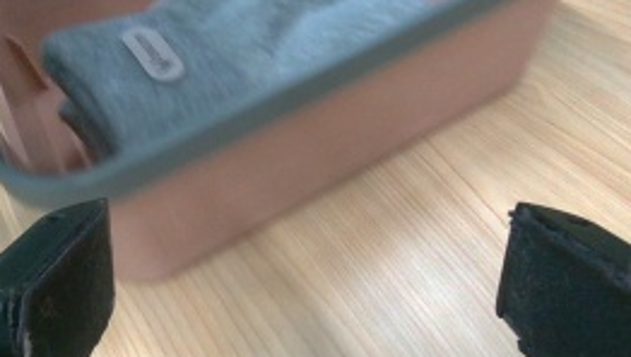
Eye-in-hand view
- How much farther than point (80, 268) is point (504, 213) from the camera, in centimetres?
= 17
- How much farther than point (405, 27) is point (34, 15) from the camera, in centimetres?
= 7
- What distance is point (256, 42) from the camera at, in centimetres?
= 23
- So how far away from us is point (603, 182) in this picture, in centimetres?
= 25
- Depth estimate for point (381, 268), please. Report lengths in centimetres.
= 23
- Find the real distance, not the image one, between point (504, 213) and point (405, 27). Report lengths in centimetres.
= 10
